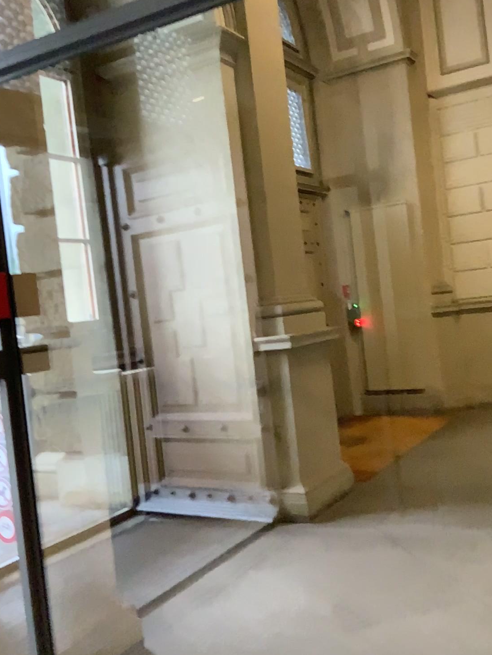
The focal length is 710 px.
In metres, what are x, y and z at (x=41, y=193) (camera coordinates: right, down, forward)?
(-0.98, -0.64, 3.45)

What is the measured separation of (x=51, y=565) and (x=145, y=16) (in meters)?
2.30

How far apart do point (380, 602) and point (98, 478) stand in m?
1.54

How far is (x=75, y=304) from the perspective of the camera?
3412 millimetres

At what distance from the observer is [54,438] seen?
3182mm

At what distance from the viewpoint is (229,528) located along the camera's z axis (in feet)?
16.1

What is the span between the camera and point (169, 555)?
15.0 ft

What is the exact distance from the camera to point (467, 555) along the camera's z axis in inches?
159

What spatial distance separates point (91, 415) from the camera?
3371 millimetres

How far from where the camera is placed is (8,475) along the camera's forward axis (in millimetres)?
2206

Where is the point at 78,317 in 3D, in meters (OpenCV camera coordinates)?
(-0.79, -0.05, 3.39)

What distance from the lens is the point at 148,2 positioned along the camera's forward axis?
182 centimetres

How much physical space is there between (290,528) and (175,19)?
3754mm

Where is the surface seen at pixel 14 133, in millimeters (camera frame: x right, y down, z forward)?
(-1080, -908, 3371)

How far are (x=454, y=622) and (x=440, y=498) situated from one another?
67.8 inches

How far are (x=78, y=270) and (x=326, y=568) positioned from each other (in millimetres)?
2192

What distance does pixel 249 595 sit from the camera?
12.7 ft
